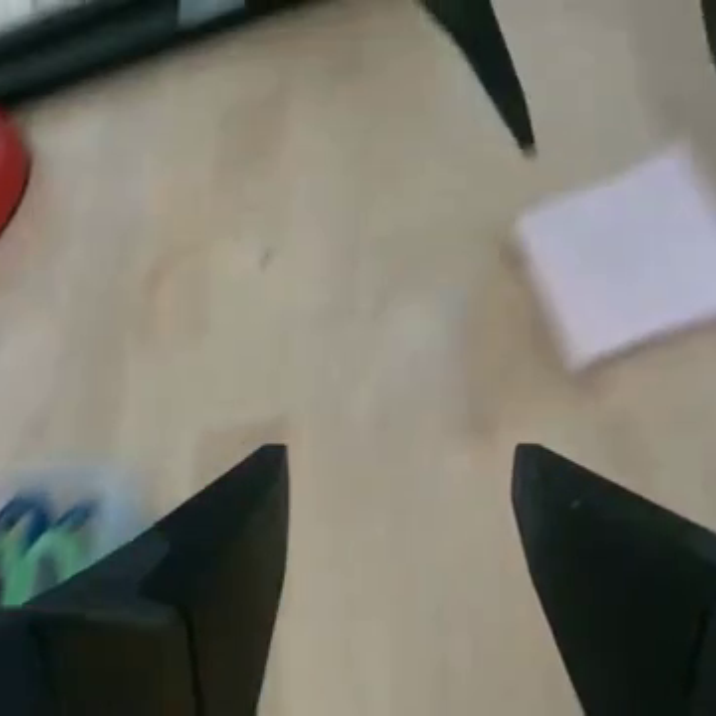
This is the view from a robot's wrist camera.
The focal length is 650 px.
fingertips to the pale notepad, forward component along the gripper's pointing direction only? Answer: 16.1cm
Please state the horizontal and vertical adjustment that aligns the gripper's axis with the scissors. Answer: left by 14.4cm / down by 11.0cm
For alignment with the pale notepad, is a left correction of the hand required? Answer yes or no. Answer: no
What's the range from the camera to the scissors? Answer: 27.8cm
